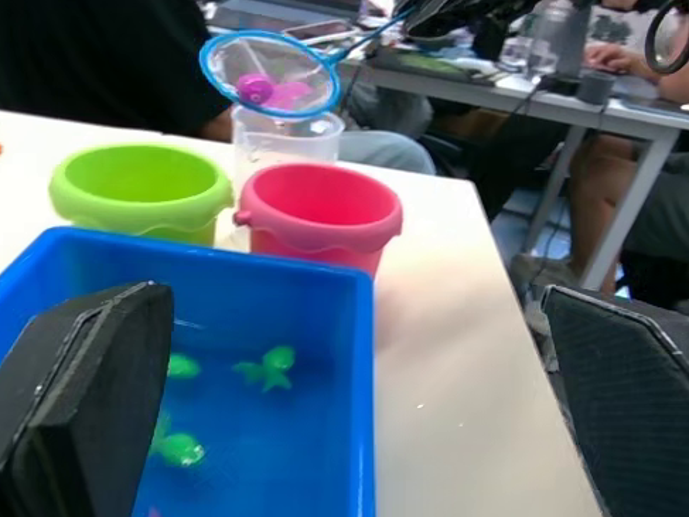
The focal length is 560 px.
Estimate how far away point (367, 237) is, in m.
0.36
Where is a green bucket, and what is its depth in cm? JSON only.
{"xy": [152, 190], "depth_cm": 42.8}
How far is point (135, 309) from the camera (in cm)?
7.7
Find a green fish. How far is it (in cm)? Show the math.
Pixel: (270, 370)
Edges: (242, 372), (292, 366)
Apparent span = √((292 - 242)² + (372 - 366)²) = 50 px
Physical span ≈ 3.1 cm
Depth = focal length · physical span / apparent span = 560 · 3.1 / 50 = 34.7 cm
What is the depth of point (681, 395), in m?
0.07
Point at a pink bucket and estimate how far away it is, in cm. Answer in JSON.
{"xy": [311, 200], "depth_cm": 43.2}
